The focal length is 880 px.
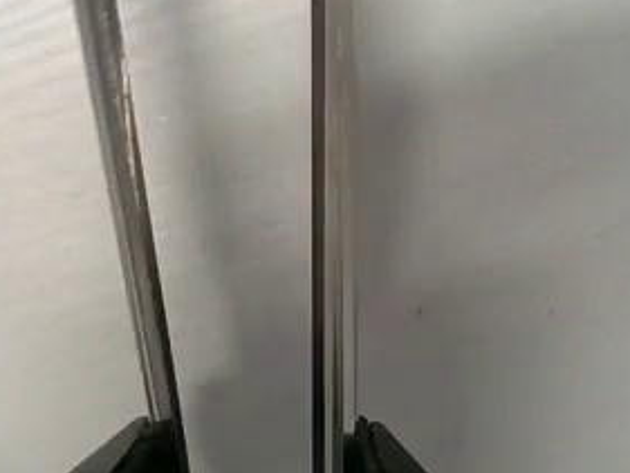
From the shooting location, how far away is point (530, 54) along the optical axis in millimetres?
149

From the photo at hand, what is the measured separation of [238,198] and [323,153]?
0.054 ft

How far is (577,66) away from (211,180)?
64 millimetres

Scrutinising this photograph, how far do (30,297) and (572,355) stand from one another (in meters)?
0.099

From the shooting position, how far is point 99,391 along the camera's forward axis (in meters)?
0.161

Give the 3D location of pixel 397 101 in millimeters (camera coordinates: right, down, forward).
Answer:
(14, -22, 150)

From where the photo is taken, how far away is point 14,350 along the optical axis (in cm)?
15.9

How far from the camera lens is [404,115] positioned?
0.495 ft

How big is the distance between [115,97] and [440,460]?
0.292ft

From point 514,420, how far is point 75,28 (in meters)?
0.104

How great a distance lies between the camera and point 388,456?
12.4 cm

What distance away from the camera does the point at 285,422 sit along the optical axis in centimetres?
16.3

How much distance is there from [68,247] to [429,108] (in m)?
0.067

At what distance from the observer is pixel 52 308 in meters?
0.157

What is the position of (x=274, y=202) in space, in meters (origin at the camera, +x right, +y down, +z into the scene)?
(-0.007, -0.006, 0.154)

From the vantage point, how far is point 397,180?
0.153 m

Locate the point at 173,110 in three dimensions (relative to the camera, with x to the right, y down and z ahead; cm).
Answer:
(-2.4, -2.1, 15.0)

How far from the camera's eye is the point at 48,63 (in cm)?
14.8
